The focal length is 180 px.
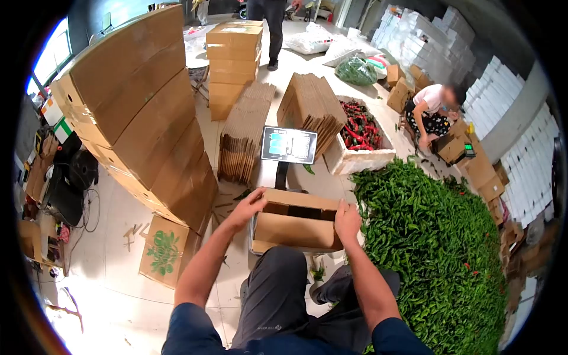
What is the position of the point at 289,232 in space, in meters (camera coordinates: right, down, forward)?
(0.000, 0.157, 0.516)

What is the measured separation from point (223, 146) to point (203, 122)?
677mm

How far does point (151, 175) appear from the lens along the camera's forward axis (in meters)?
0.358

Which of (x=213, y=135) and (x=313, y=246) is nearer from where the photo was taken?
(x=313, y=246)

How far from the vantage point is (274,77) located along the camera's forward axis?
63.72 inches

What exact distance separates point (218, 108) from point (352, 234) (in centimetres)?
107.1

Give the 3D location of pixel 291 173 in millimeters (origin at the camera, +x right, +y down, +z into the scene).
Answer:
(15, -33, 1098)

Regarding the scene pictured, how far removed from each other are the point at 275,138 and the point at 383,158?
0.720 meters

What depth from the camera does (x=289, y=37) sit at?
1848mm

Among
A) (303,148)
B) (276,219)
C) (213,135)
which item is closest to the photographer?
(276,219)

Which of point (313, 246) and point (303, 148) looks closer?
point (313, 246)

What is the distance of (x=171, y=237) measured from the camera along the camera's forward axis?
61.8cm

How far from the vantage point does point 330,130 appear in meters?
0.910

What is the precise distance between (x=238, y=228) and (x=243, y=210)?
0.054 m

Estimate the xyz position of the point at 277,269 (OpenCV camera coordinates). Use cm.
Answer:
(-2.9, 22.5, 41.4)

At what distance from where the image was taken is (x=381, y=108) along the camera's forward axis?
67.49 inches

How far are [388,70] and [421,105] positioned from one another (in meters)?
1.055

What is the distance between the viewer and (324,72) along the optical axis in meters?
1.870

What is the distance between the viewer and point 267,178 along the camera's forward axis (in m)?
1.028

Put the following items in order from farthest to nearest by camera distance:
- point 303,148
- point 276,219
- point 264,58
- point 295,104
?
point 264,58 → point 295,104 → point 303,148 → point 276,219

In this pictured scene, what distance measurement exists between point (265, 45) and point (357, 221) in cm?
200.4

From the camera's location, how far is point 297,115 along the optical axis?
3.085ft

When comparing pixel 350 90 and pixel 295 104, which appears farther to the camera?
pixel 350 90
